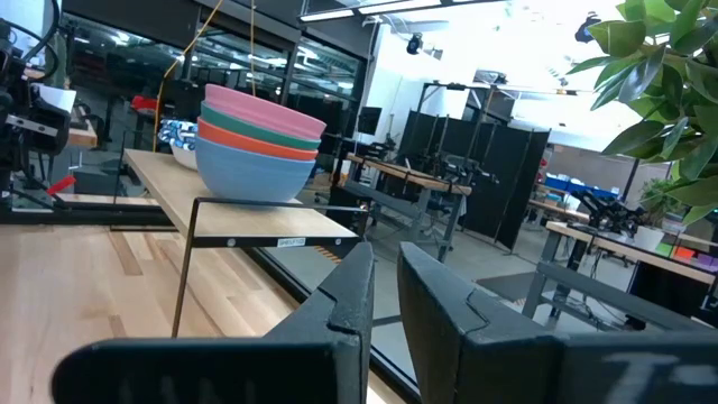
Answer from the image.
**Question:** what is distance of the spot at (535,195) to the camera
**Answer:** 4.96 m

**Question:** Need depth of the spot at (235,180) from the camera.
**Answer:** 0.41 m

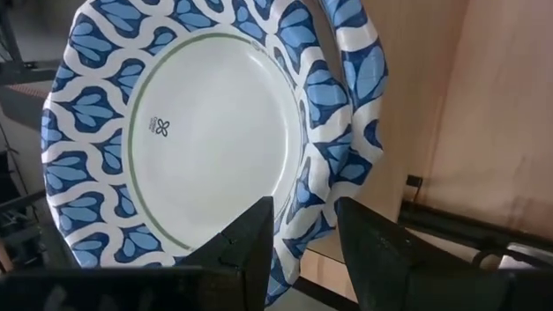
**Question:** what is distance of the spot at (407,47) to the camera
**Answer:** 0.26 m

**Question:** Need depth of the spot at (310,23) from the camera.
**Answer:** 0.11 m

